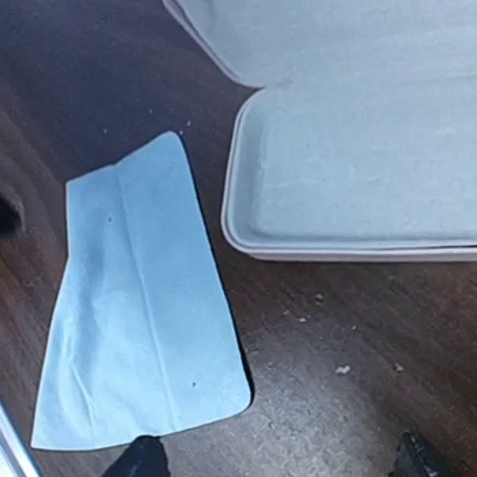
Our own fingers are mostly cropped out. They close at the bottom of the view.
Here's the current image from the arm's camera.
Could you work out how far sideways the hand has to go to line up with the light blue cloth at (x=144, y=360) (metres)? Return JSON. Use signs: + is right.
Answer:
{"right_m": -0.057}
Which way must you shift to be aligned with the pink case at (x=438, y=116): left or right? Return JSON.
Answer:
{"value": "right"}
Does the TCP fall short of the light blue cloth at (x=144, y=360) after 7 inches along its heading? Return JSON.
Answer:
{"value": false}
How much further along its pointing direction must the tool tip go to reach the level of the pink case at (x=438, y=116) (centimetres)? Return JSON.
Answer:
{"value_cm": 9.9}
